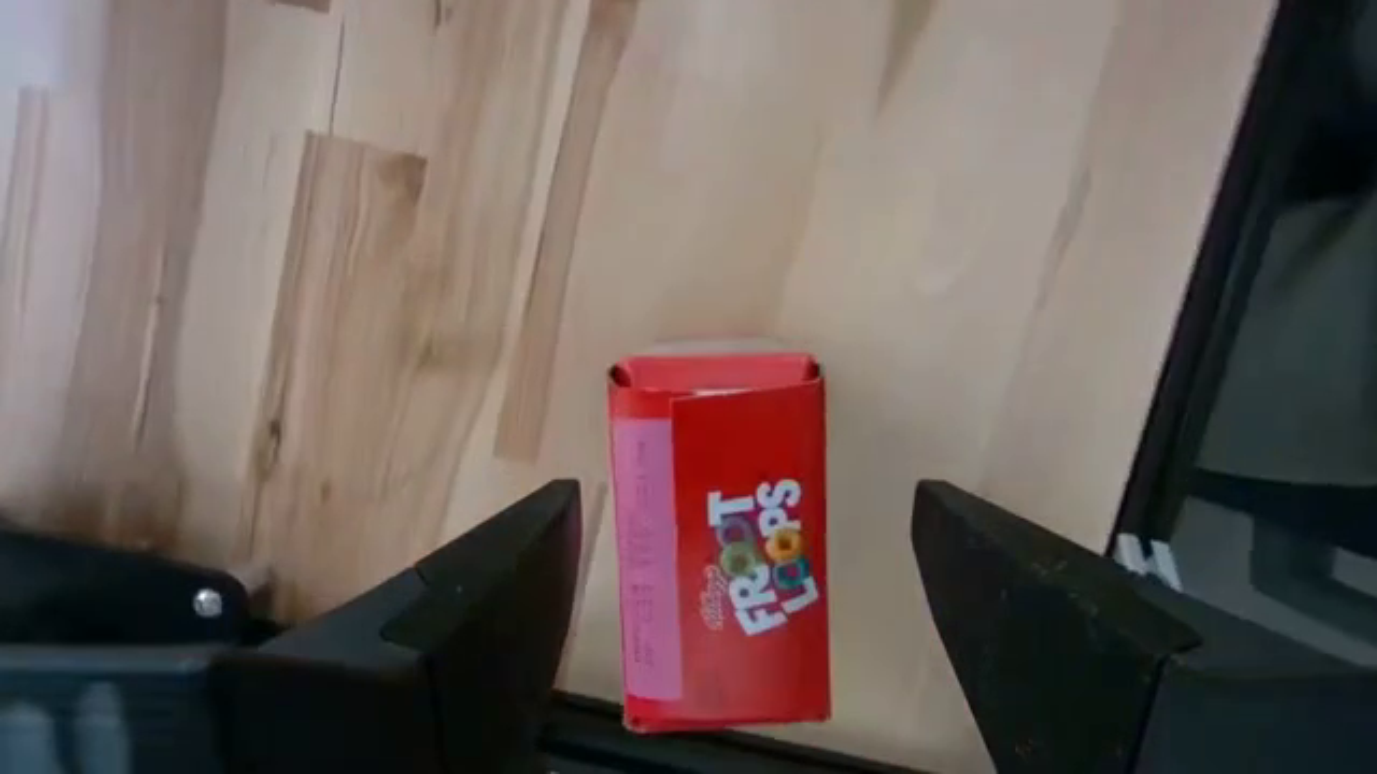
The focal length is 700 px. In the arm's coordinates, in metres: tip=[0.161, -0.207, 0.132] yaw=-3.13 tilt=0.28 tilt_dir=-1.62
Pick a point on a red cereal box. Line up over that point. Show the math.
Red cereal box: at (721, 549)
Going straight down, the gripper lands at: (746, 488)
Gap right in the picture ≈ -0.004 m
Gap up in the picture ≈ -0.012 m
Picture right, in the arm's axes = (cos(yaw), sin(yaw)) = (cos(-3.13), sin(-3.13)) = (-1.000, -0.012)
Picture up, in the arm's axes = (-sin(yaw), cos(yaw)) = (0.012, -1.000)
Move = gap right * picture right + gap up * picture up = -0.004 * (-1.000, -0.012) + (-0.012) * (0.012, -1.000) = (0.004, 0.012) m
Target = tip + move = (0.161, -0.207) + (0.004, 0.012) = (0.165, -0.195) m
Distance to move = sqrt(0.004^2 + 0.012^2) = 0.013 m
Already lined up (within 0.02 m)? 0.013 < 0.02, so yes
